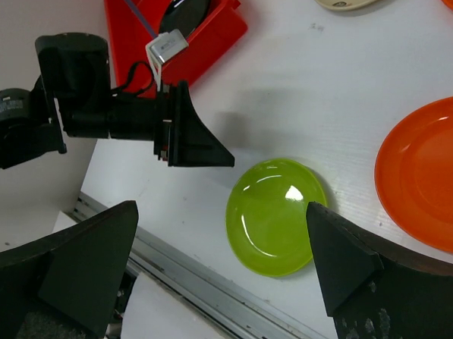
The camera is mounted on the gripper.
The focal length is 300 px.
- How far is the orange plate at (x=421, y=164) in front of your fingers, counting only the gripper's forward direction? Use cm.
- Around 11.9 cm to go.
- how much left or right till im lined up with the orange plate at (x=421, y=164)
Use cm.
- About 19.9 cm to the right.
